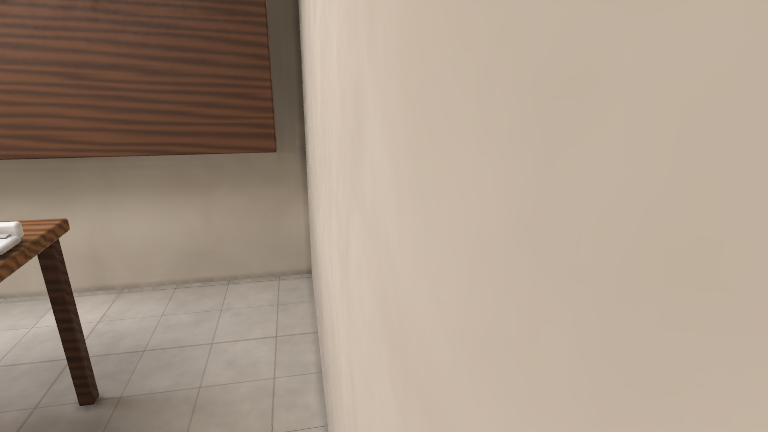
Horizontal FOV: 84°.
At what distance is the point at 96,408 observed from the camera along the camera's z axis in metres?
1.665

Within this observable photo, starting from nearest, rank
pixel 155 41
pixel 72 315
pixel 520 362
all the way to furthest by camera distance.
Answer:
pixel 520 362, pixel 72 315, pixel 155 41

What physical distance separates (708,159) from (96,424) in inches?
80.39

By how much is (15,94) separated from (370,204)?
2.178m

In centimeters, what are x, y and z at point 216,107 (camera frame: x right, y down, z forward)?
(-77.6, -50.2, 199.6)

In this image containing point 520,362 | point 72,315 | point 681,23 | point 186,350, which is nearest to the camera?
point 681,23

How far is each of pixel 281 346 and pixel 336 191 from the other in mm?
1560

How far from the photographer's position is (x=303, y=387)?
1.785 metres

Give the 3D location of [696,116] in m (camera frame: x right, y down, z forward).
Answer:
(0.048, -0.015, 0.067)

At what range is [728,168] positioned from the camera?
2.45 inches

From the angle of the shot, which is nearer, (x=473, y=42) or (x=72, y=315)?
(x=473, y=42)

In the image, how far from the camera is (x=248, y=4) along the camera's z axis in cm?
188.6

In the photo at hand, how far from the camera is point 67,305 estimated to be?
1534mm

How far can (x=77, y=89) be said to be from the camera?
6.106ft

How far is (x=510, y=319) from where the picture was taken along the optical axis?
0.131m

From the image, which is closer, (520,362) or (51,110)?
(520,362)

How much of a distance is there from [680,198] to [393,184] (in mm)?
213

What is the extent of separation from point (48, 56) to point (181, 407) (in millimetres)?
1544

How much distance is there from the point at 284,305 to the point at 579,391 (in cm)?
240.7

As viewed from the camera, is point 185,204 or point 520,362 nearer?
point 520,362

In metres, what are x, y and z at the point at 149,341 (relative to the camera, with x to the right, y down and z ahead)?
(-1.124, 0.602, 2.066)

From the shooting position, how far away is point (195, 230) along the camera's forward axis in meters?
2.513

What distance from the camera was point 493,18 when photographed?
0.131 meters
